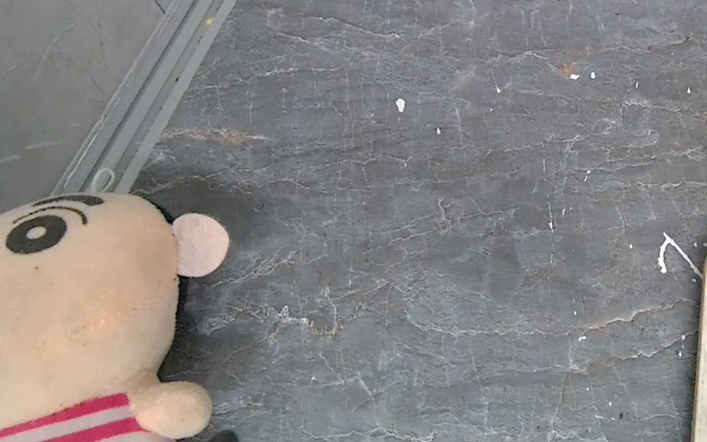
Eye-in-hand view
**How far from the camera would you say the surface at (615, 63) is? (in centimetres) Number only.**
34.9

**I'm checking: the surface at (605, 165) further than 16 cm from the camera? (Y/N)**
Y

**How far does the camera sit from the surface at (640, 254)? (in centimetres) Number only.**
30.4

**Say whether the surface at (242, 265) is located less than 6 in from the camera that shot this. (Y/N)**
N

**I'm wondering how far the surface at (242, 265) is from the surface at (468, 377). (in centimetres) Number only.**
15.2

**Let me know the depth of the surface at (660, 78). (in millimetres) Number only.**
337

